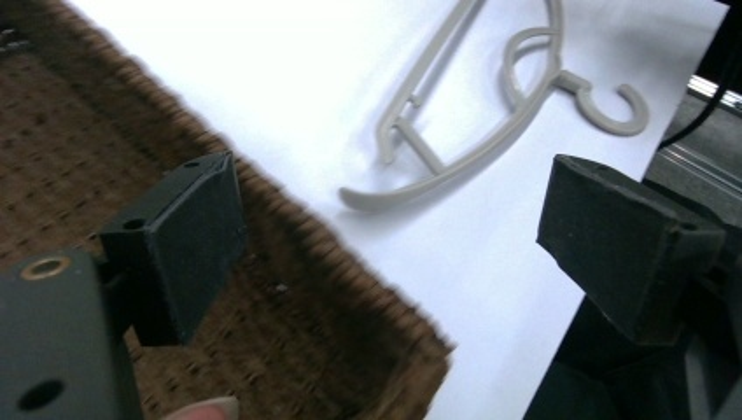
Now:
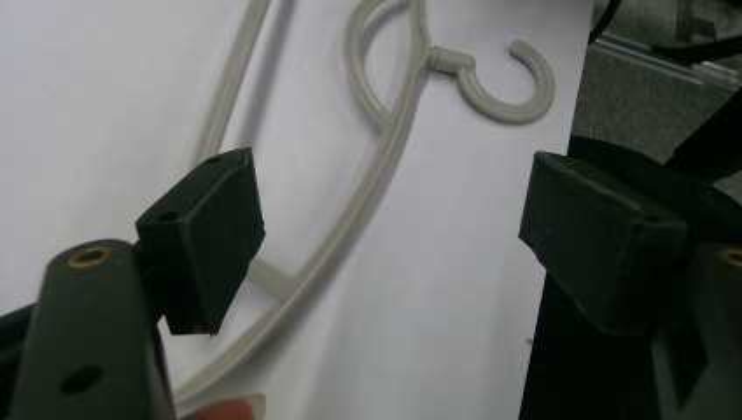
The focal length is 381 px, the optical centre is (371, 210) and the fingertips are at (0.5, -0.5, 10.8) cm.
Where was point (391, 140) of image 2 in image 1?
[521, 117]
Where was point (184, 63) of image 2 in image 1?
[394, 41]
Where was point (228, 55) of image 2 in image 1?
[423, 43]
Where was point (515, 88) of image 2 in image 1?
[617, 111]
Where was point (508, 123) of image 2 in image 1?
[607, 132]
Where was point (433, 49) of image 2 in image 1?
[563, 72]
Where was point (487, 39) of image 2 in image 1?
[603, 78]
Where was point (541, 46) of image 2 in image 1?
[643, 91]
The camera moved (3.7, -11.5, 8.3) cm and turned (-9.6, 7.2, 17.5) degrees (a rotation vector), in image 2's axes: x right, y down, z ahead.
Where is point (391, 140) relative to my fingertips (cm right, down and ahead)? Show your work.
In image 1: (521, 117)
Lens distortion: small
With the camera's turn undone = (521, 117) rotated by (9.6, -7.2, -17.5) degrees = (431, 16)
Shift in y = 16 − 140 = -124 px
Pixels from centre = 16 − 210 = -194 px
Depth = (focal length × move down − pixels from centre × move ahead) ÷ shift = (381 × (-11.5) − (-194) × 8.3) ÷ (-124) = (-4381.5 − (-1610.2)) ÷ (-124) = -2771.3 ÷ (-124) = 22.3 cm
Right of the camera = (x − centre x) × depth ÷ focal length = (391 − 371) × 22.3 ÷ 381 = 1.2 cm
Down from the camera = (y − centre y) × depth ÷ focal length = (140 − 210) × 22.3 ÷ 381 = -4.1 cm
Offset = (right, down, depth) − fingertips = (1.2, -4.1, 22.3) − (0.5, -0.5, 10.8) = (0.7, -3.6, 11.5) cm
If I closed now, would that point be between the fingertips? no
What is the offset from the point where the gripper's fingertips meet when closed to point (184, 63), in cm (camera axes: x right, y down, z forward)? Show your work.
In image 1: (394, 41)
Lens distortion: small
With the camera's turn undone = (394, 41) rotated by (9.6, -7.2, -17.5) degrees = (279, -35)
Shift in y = -35 − 63 = -98 px
Pixels from centre = -35 − 210 = -245 px
Depth = (focal length × move down − pixels from centre × move ahead) ÷ shift = (381 × (-11.5) − (-245) × 8.3) ÷ (-98) = (-4381.5 − (-2033.5)) ÷ (-98) = -2348 ÷ (-98) = 24.0 cm
Right of the camera = (x − centre x) × depth ÷ focal length = (184 − 371) × 24.0 ÷ 381 = -11.8 cm
Down from the camera = (y − centre y) × depth ÷ focal length = (63 − 210) × 24.0 ÷ 381 = -9.3 cm
Offset = (right, down, depth) − fingertips = (-11.8, -9.3, 24.0) − (0.5, -0.5, 10.8) = (-12.3, -8.8, 13.2) cm
If I closed now, would that point be between the fingertips? no
